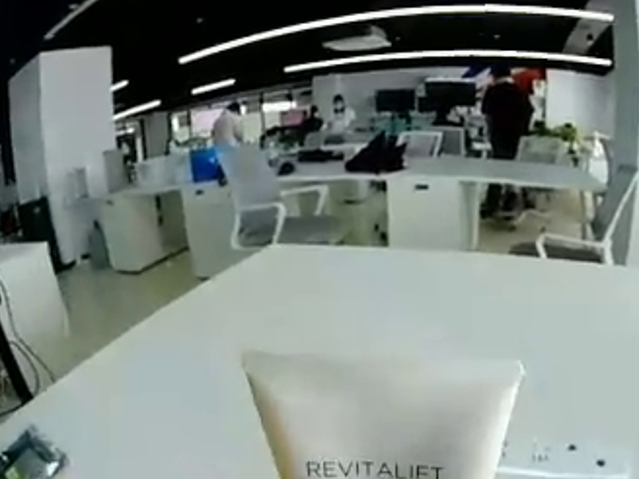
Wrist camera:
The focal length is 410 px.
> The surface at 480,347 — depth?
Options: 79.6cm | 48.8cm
48.8cm
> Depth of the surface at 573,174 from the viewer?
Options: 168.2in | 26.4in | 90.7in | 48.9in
90.7in
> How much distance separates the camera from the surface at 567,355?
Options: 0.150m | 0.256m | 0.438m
0.438m
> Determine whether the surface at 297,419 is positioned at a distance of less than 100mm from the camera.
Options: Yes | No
Yes
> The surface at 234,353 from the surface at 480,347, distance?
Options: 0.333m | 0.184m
0.333m
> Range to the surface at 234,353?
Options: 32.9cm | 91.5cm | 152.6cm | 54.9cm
54.9cm
